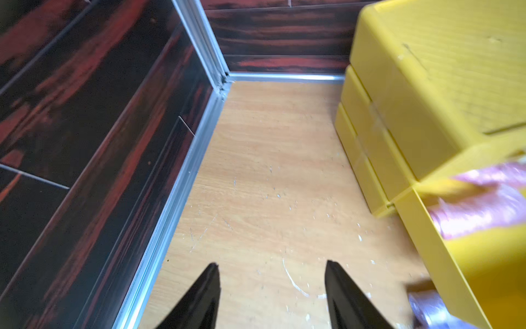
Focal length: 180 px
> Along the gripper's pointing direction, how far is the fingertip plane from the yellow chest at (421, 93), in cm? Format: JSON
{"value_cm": 12.3}
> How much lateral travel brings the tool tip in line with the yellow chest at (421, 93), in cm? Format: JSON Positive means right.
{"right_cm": 14.4}
